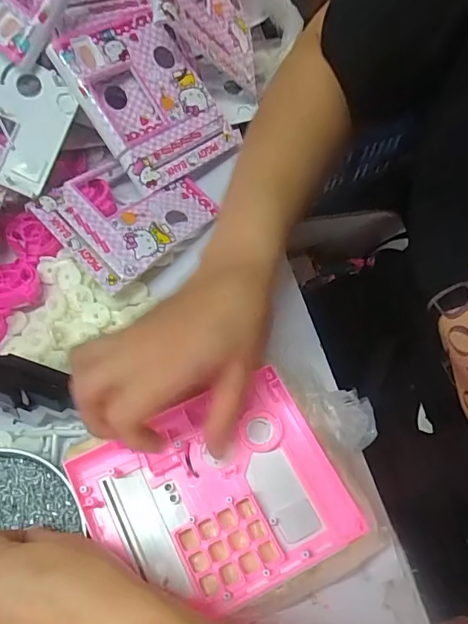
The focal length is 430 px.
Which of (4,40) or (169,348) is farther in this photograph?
(4,40)

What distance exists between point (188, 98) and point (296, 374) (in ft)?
0.954

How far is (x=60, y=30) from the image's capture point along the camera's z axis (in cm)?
42.2

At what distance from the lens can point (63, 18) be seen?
419 mm

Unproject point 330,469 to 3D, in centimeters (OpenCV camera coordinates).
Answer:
(6.7, 11.3, 28.6)

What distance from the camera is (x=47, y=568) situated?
19.3cm

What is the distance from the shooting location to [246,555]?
25.9cm

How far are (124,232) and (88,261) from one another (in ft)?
0.140

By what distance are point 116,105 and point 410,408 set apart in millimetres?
395

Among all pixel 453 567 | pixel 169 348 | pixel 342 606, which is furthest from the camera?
pixel 453 567

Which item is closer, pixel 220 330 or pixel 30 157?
pixel 220 330

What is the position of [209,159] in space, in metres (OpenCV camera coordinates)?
(-0.026, -0.143, 0.459)

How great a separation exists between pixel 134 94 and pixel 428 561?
50.9cm

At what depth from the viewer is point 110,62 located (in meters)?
0.432

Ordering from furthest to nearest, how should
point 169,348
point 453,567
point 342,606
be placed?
1. point 453,567
2. point 342,606
3. point 169,348

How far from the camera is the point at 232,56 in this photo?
0.480 metres

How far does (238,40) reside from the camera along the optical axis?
19.47 inches

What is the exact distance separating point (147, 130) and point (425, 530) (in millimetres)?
451

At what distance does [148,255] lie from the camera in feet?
1.262

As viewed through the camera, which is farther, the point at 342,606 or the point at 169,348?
the point at 342,606

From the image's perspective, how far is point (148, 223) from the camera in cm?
40.4

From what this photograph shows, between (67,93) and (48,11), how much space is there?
0.060 m

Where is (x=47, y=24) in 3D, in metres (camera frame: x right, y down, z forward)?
(-0.159, -0.235, 0.409)
